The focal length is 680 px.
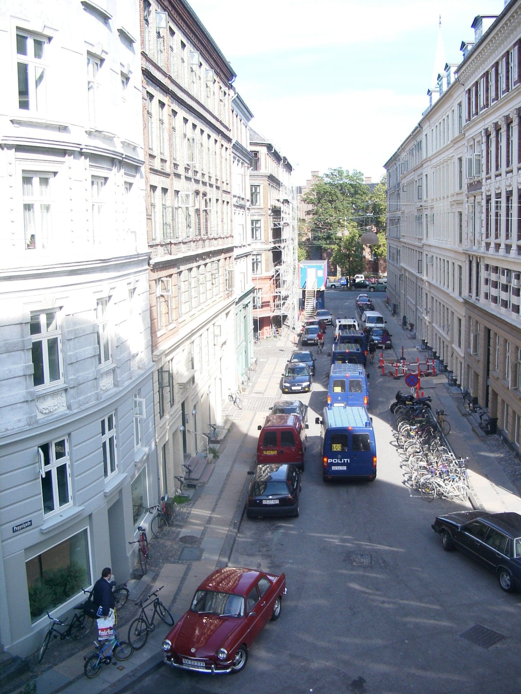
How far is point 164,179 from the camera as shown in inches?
831

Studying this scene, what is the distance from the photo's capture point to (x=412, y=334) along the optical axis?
54.2 meters

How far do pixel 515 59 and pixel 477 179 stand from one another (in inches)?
269

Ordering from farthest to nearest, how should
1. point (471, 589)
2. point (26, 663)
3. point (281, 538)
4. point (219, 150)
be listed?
point (219, 150) > point (281, 538) > point (471, 589) > point (26, 663)

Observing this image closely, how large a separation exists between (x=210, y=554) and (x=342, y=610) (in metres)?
4.22

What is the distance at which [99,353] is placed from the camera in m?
14.5

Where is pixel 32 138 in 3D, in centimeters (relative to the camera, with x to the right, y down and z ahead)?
(-396, -362, 1183)

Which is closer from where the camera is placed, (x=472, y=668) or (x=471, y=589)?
(x=472, y=668)

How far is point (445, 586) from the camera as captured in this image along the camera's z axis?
15062 mm

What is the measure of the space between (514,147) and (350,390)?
11602mm

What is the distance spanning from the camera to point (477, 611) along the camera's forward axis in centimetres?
1388

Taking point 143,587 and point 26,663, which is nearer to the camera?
point 26,663

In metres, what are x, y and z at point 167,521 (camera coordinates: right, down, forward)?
(-2.57, 4.80, 18.75)

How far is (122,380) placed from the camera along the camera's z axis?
15.7m

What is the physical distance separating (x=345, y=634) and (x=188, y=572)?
14.6 feet

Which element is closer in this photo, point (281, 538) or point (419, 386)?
point (281, 538)

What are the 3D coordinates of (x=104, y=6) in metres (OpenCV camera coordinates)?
(-3.26, -7.12, 14.21)

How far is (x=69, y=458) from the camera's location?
42.9ft

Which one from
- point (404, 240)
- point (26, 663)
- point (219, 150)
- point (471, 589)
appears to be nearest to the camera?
point (26, 663)

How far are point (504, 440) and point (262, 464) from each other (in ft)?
31.5

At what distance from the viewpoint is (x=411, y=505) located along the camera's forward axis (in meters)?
20.2

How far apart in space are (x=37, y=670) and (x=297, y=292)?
61474 mm

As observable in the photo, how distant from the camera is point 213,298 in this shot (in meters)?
30.0
